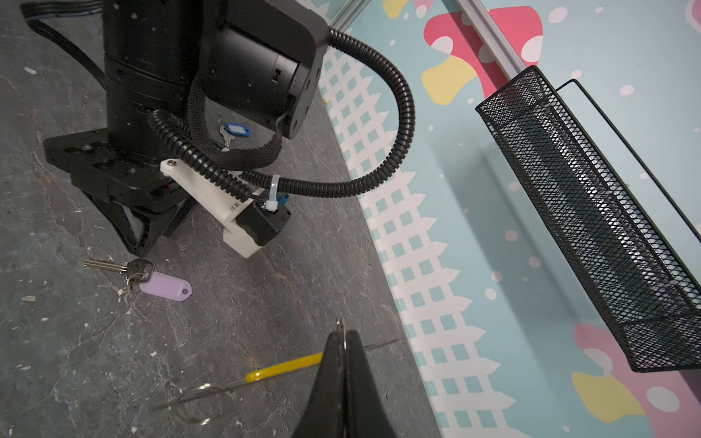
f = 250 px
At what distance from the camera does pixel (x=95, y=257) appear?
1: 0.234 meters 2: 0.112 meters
1
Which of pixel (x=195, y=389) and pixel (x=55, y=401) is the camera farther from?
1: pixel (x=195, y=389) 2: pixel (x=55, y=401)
1
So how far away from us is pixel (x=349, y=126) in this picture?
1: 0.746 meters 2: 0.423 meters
1
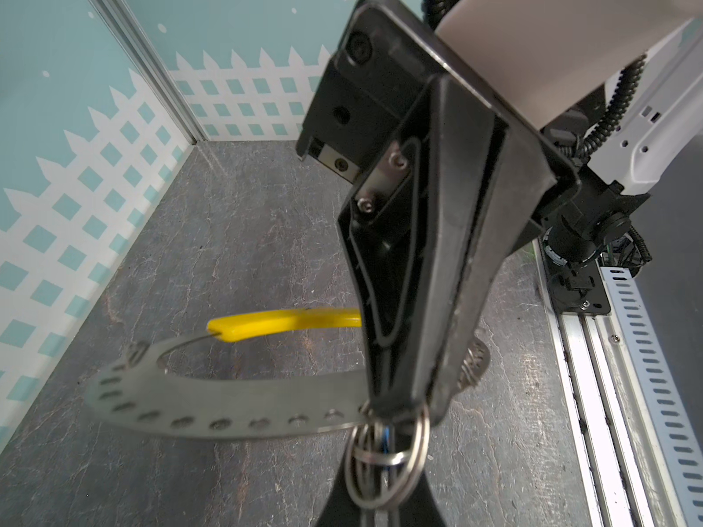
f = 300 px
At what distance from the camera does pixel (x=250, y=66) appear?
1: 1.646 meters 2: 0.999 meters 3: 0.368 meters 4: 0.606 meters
4
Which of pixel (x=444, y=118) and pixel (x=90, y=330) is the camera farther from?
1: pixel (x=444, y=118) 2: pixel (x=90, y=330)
2
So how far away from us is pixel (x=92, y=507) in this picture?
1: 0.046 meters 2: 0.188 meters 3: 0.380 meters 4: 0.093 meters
3
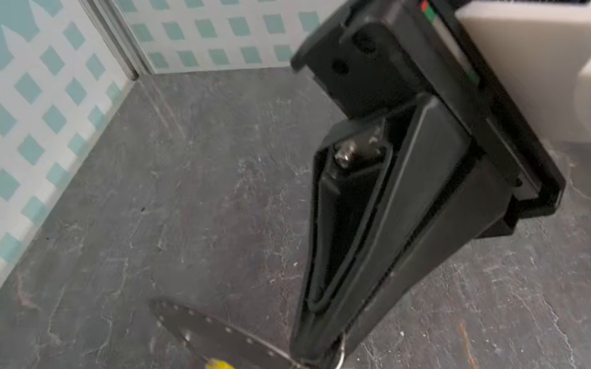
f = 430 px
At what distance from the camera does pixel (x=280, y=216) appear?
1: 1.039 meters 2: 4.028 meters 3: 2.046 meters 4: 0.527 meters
4
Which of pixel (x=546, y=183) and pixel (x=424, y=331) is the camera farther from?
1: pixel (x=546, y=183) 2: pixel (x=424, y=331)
2
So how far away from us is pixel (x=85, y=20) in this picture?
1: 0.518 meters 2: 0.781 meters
2
